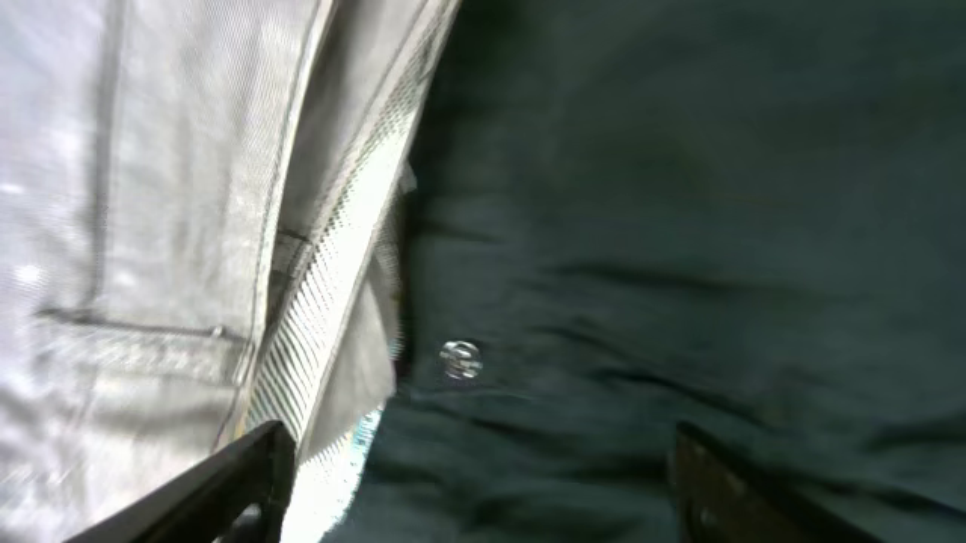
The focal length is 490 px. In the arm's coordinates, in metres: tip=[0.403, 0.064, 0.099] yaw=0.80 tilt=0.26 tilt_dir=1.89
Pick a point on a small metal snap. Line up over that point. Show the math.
Small metal snap: at (461, 359)
Going straight down, the gripper lands at: (449, 299)
Error right in the picture ≈ 0.005 m
Error up in the picture ≈ -0.027 m
Picture right, in the arm's axes = (cos(yaw), sin(yaw)) = (cos(0.80), sin(0.80)) = (0.697, 0.717)
Picture up, in the arm's axes = (-sin(yaw), cos(yaw)) = (-0.717, 0.697)
Move = error right × picture right + error up × picture up = 0.005 × (0.697, 0.717) + (-0.027) × (-0.717, 0.697) = (0.023, -0.015) m
Goal = tip + move = (0.403, 0.064) + (0.023, -0.015) = (0.426, 0.049) m
Length of the move = √(0.023² + (-0.015)²) = 0.027 m
Already lined up (within 0.02 m)? 0.027 ≥ 0.02, so no
